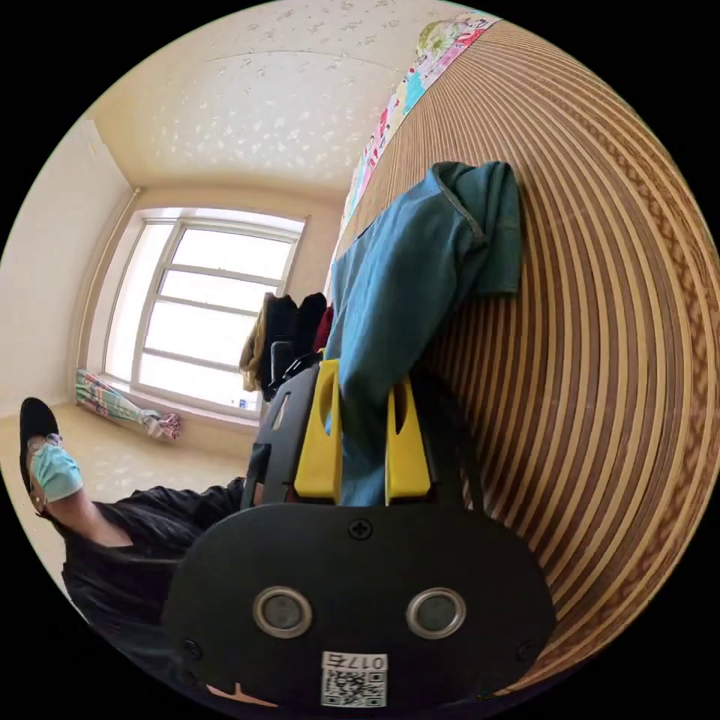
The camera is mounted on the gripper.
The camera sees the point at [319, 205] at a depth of 4.8 ft.
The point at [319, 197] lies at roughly 4.7 ft from the camera.
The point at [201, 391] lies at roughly 4.8 ft from the camera.
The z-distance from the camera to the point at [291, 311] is 2.0 ft.
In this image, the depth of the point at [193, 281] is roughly 4.6 ft.
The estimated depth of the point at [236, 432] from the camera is 4.7 ft.
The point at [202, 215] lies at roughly 4.2 ft from the camera.
